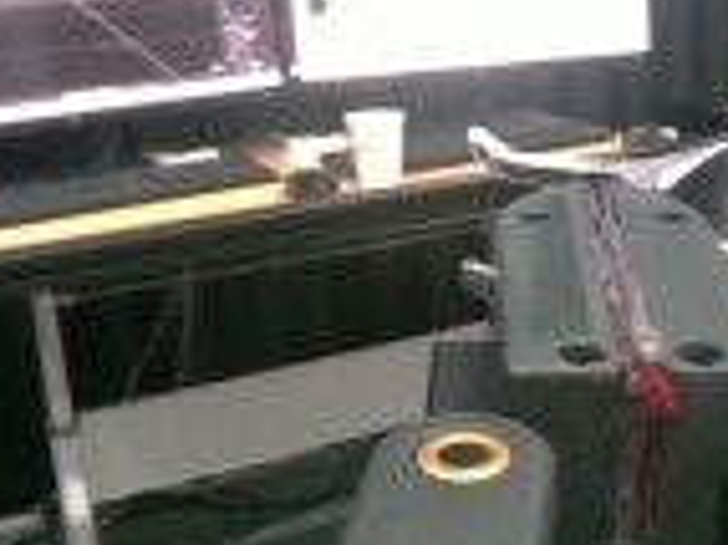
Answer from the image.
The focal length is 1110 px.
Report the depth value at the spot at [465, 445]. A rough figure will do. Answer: 7 centimetres
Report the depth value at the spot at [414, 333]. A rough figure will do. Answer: 214 centimetres
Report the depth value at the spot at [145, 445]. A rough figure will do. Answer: 175 centimetres
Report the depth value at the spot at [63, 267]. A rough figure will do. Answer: 106 centimetres
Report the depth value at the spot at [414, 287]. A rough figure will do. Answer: 211 centimetres
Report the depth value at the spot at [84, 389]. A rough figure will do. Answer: 190 centimetres
